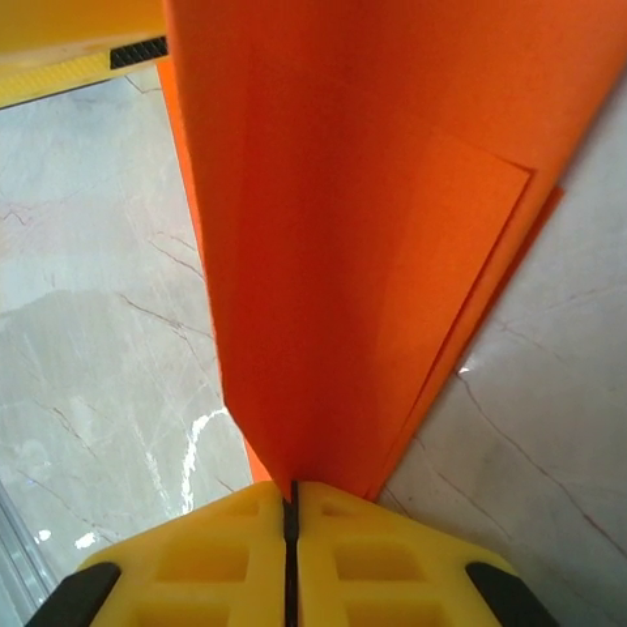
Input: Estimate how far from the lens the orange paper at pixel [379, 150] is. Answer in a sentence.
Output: The camera is separated from the orange paper at pixel [379, 150] by 2.6 inches.
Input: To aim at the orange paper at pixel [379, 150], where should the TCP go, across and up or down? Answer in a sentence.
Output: The in-plane displacement between the gripper axis and the orange paper at pixel [379, 150] amounts to 0.4 inches to the right and 2.4 inches up.
